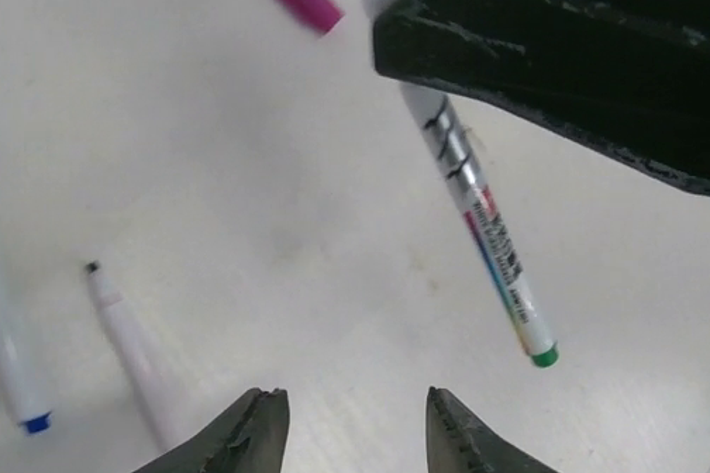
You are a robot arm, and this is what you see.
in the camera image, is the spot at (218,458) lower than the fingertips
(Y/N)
Y
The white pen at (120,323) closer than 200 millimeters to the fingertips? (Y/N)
Y
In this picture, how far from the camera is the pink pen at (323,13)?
240 millimeters
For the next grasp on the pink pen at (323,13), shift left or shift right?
left
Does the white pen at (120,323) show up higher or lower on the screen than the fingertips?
higher
